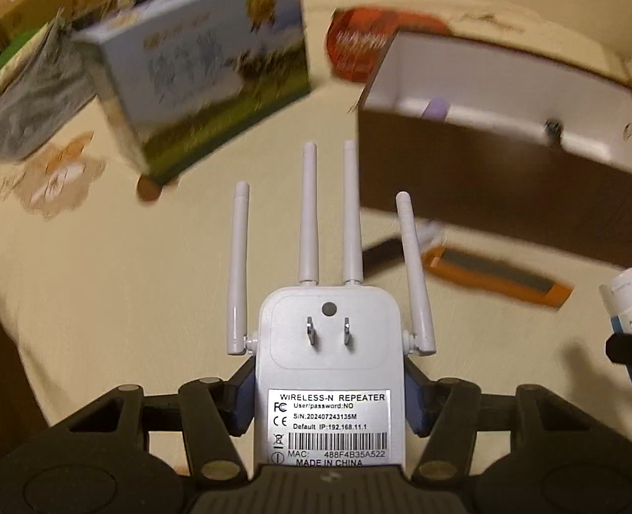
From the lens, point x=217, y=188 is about 16.5 inches away.
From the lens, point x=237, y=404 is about 4.0 inches away.
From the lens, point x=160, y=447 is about 9.7 inches away.
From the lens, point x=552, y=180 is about 10.4 inches away.
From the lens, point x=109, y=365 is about 11.6 inches away.
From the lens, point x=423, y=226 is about 13.4 inches away.
